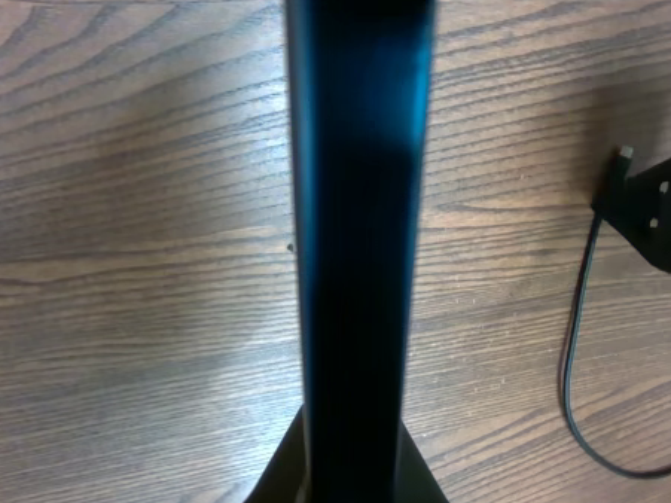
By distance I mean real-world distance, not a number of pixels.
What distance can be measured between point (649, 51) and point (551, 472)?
0.320 m

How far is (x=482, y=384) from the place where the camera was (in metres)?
0.342

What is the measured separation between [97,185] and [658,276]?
39.0cm

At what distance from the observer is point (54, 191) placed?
0.254 m

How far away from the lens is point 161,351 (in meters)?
0.284

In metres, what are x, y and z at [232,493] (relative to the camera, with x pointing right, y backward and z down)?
(-0.067, -0.314, 0.157)

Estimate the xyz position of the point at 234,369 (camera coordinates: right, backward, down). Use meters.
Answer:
(-0.061, -0.297, 0.072)

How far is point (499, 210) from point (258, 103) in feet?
0.547

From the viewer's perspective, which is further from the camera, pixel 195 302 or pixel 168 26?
pixel 195 302

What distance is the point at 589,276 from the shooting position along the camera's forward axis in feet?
1.129

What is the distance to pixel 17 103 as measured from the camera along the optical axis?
243 millimetres

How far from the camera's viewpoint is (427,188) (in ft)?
0.988

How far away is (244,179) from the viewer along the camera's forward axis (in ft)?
0.903

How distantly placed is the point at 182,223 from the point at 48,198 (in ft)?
0.219

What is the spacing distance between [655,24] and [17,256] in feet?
1.356

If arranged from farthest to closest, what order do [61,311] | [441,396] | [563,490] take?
[563,490] > [441,396] > [61,311]

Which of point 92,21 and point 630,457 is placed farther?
point 630,457

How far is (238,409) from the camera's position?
303 millimetres

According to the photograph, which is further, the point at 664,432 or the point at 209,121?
the point at 664,432

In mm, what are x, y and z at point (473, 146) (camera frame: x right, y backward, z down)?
(87, -302, -66)

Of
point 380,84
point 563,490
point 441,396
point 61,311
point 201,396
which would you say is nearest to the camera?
point 380,84

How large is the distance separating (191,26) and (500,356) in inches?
11.23

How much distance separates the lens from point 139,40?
0.819ft
